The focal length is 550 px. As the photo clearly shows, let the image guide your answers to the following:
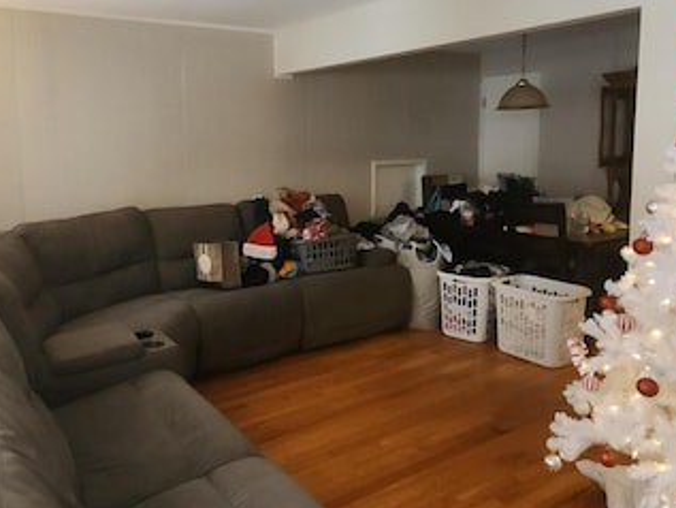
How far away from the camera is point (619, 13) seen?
2.40 meters

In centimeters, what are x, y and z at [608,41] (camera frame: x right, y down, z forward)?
(223, -182, 486)

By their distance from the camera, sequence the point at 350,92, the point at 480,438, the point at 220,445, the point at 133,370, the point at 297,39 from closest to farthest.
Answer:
the point at 220,445, the point at 133,370, the point at 480,438, the point at 297,39, the point at 350,92

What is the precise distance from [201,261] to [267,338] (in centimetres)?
65

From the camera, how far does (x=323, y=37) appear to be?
375 cm

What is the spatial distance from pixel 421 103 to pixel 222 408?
3.56m

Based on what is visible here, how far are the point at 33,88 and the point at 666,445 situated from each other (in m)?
3.50

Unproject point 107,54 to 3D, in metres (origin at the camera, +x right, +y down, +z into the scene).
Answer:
(-1.54, -1.33, 3.38)

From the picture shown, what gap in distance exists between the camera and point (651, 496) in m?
1.84

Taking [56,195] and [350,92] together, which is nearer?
[56,195]

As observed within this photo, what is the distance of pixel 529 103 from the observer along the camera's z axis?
429cm

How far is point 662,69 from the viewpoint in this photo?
7.41ft

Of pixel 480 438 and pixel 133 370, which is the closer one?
pixel 133 370

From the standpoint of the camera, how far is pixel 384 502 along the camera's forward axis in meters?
2.18

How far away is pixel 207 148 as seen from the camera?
3950mm

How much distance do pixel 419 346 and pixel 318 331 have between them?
66 cm

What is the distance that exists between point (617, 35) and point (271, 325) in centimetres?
373

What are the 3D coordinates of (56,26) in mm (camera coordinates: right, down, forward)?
(-1797, -1443, 3162)

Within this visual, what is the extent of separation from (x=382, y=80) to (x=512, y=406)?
10.0 feet

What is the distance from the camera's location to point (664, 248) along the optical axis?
1.88 meters

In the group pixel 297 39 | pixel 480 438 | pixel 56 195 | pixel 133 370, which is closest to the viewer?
pixel 133 370

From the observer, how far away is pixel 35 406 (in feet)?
4.78

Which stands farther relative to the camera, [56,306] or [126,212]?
[126,212]
